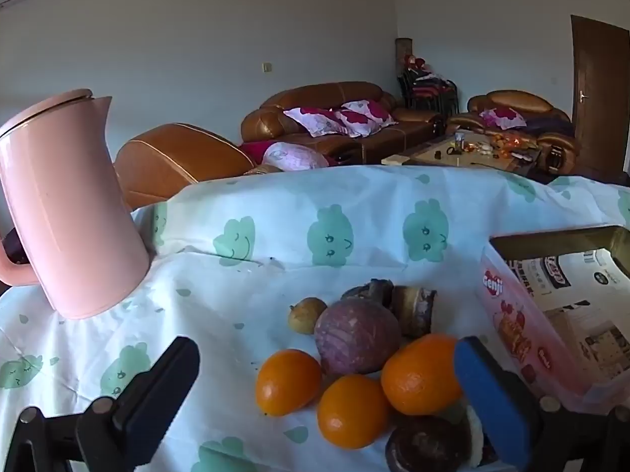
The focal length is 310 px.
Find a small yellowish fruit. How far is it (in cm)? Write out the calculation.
Position in the image: (306, 314)
Opposite edges: (295, 331), (314, 297)
Size in the image = √((314 − 295)² + (331 − 297)²) = 39 px
Real size ≈ 2.7 cm
Depth = focal length × real size / size in the image = 310 × 2.7 / 39 = 21.5 cm
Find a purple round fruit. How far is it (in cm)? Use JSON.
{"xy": [356, 342], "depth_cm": 15.5}
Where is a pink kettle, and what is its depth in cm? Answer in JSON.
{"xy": [68, 210], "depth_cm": 21.0}
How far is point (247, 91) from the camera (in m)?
2.391
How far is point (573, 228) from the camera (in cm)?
21.6
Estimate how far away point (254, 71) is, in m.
2.363
